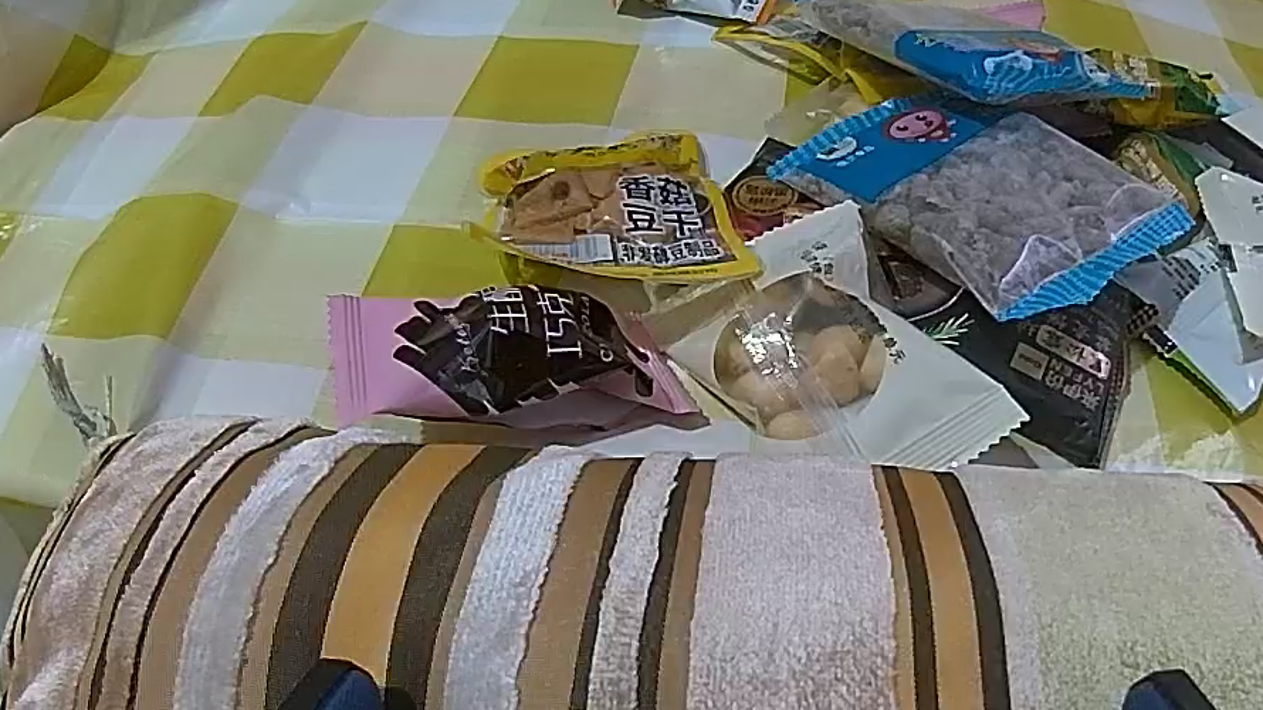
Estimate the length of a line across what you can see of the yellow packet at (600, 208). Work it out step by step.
Actual span ≈ 6.4 cm
Edges: (500, 208), (727, 208)
Span in pixels = 727 − 500 = 227 px
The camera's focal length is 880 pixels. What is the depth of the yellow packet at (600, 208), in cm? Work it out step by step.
Distance from the camera = focal length × actual span ÷ span in pixels = 880 × 6.4 ÷ 227 = 24.8 cm
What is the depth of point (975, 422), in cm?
19.3
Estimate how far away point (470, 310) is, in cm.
18.8
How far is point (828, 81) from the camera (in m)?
0.286
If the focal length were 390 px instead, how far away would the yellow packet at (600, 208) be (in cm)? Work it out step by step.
Distance from the camera = focal length × actual span ÷ span in pixels = 390 × 6.4 ÷ 227 = 11.0 cm
